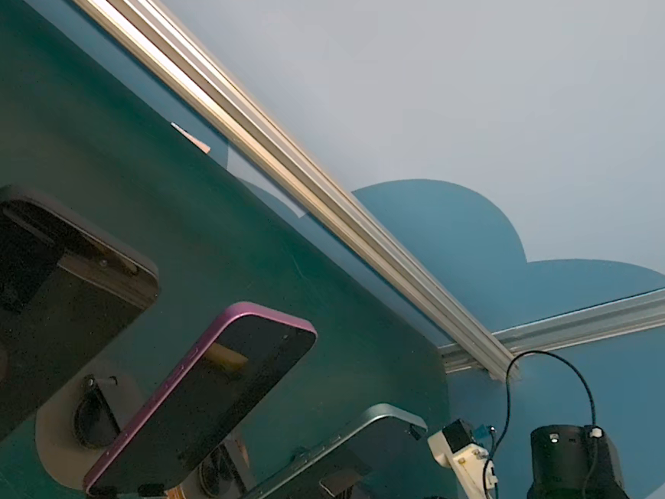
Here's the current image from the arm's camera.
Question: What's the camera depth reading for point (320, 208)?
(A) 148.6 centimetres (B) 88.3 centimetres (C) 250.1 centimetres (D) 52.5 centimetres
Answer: D

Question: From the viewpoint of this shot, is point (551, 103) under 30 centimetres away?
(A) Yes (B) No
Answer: B

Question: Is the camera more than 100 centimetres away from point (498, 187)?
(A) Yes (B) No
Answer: B

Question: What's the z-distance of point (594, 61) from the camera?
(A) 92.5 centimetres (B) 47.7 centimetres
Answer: B

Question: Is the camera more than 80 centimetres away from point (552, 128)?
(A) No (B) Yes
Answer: A

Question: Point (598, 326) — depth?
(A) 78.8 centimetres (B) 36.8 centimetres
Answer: A

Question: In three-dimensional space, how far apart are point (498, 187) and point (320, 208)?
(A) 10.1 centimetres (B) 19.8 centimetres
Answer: B

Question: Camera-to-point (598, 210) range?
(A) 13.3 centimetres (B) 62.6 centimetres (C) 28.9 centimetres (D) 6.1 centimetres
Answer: B

